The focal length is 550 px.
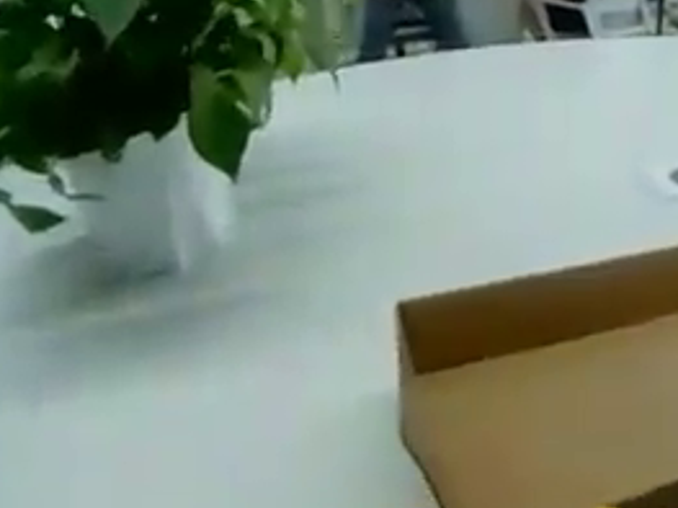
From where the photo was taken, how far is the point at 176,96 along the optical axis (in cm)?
37.9

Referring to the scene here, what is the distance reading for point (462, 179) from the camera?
49.5cm

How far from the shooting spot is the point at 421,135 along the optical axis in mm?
603

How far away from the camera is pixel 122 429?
1.069 feet

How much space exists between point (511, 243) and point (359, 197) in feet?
0.54

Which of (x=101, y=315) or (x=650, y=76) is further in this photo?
(x=650, y=76)

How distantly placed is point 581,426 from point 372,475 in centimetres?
11.9

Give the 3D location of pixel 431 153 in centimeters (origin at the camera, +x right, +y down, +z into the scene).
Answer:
(9.4, -10.5, 55.8)

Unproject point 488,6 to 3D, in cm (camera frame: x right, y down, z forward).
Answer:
(74.1, -137.2, 271.0)

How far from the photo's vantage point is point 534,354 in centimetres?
26.4

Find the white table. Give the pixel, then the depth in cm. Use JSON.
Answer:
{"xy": [55, 411], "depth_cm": 35.5}

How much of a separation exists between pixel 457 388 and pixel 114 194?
0.32m

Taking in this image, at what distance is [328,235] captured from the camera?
18.11 inches

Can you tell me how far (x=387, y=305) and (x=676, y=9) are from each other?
333.9 centimetres

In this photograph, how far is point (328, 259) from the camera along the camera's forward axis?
16.98 inches

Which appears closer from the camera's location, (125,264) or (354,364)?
(354,364)

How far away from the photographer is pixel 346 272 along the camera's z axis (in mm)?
411

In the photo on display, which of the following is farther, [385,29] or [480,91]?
[385,29]
